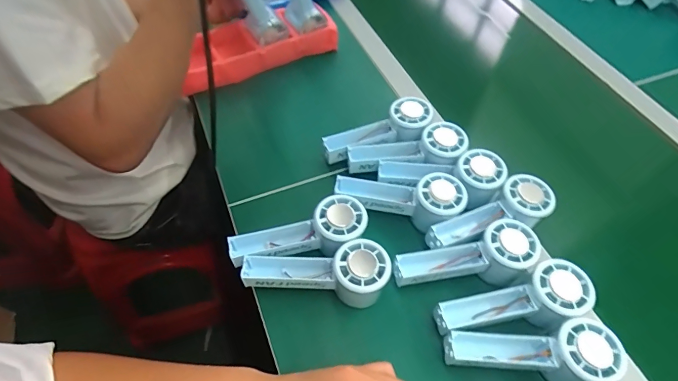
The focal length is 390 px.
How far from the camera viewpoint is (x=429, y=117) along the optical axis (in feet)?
1.673

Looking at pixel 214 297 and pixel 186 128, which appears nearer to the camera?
pixel 186 128

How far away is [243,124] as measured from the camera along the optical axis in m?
0.719

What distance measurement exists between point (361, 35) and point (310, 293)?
801mm

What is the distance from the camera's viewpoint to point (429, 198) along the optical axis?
439mm

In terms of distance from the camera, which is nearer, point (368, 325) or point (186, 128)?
point (368, 325)

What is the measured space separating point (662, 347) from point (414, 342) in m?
0.852

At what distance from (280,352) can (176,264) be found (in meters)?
0.487

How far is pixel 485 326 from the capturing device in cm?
39.4

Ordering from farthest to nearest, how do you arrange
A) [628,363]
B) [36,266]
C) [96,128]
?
[36,266] → [96,128] → [628,363]

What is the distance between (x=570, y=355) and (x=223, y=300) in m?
0.789

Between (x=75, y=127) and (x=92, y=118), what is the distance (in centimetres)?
2.1

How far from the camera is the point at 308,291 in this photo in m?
0.421

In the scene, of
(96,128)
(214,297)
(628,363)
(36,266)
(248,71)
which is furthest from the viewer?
(36,266)

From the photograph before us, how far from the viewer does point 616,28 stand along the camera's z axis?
33.89 inches

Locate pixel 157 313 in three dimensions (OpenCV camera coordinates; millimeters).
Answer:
(-450, 304, 961)

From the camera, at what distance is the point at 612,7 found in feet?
2.777

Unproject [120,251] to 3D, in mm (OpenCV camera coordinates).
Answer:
(-442, 124, 785)

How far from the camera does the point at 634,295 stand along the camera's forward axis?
3.226 ft

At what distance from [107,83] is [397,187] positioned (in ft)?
1.100

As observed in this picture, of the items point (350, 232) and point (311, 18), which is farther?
point (311, 18)

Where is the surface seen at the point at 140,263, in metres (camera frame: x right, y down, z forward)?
(-0.413, 0.151, 0.810)

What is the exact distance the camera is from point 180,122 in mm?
636
